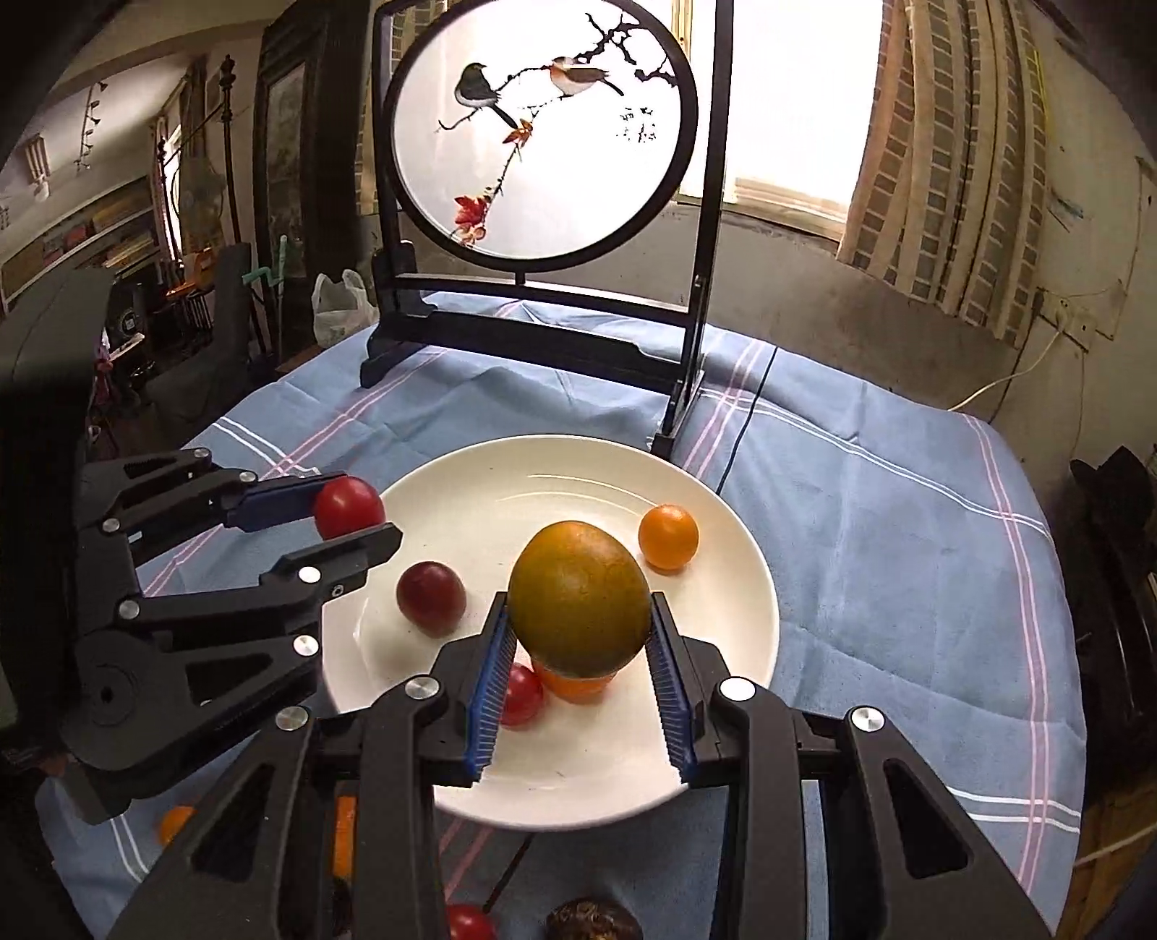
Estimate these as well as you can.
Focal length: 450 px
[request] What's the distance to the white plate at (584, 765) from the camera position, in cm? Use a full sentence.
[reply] Measured from the camera, the white plate at (584, 765) is 18.3 centimetres away.
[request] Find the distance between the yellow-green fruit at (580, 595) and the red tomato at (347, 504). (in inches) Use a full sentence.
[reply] As the crow flies, the yellow-green fruit at (580, 595) to the red tomato at (347, 504) is 4.4 inches.
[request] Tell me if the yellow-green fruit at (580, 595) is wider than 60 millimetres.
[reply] Nope.
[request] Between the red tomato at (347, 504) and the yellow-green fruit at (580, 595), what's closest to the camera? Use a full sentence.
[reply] Between the red tomato at (347, 504) and the yellow-green fruit at (580, 595), the one more in the foreground is the yellow-green fruit.
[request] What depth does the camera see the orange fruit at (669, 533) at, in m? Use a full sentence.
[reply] In camera coordinates, the orange fruit at (669, 533) has a depth of 0.255 metres.
